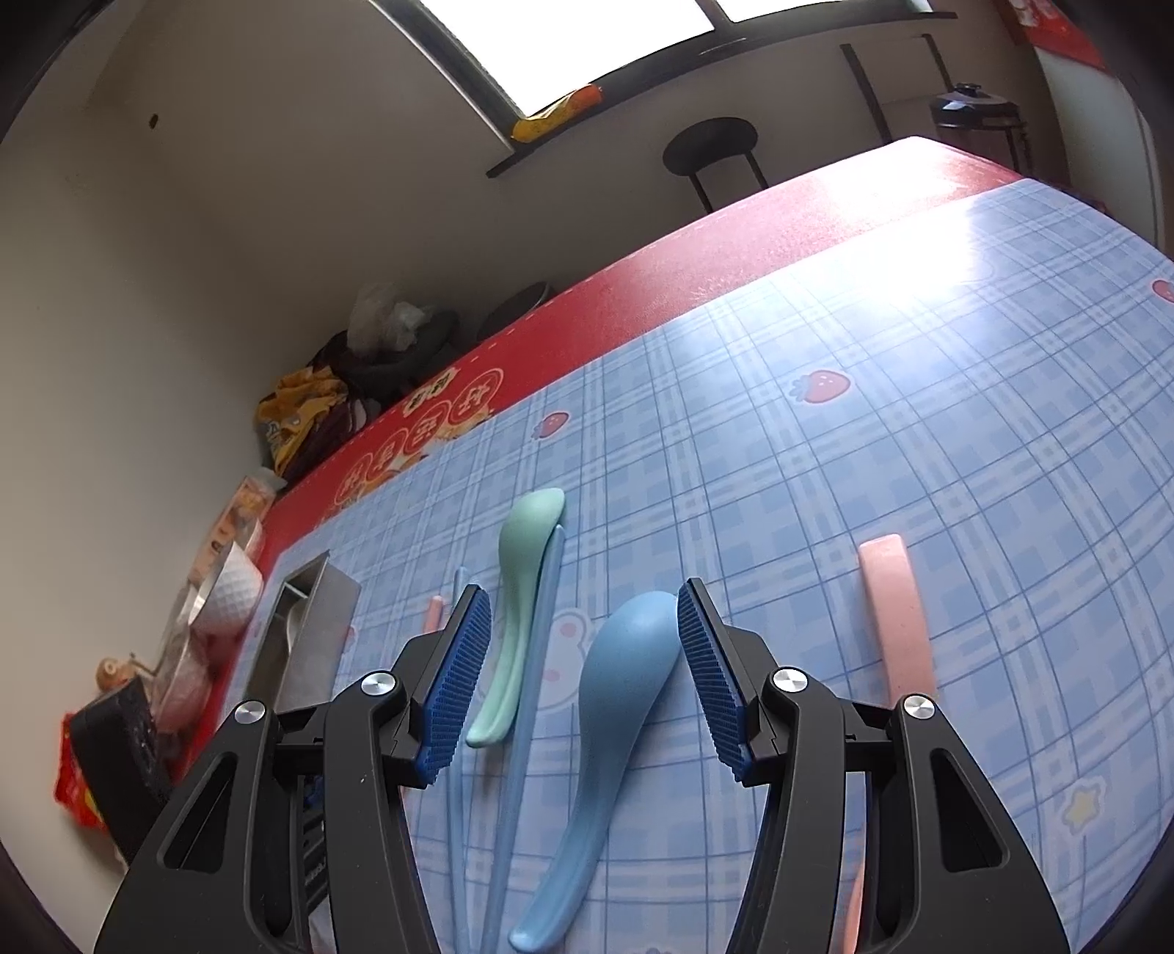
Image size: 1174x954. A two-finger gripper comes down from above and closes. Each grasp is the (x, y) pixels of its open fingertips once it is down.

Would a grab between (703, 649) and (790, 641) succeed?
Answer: No

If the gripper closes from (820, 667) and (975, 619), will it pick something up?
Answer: Yes

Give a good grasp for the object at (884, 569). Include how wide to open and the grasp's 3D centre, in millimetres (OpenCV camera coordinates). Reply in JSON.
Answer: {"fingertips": [[838, 634], [949, 604]], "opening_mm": 38, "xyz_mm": [96, 40, 109]}

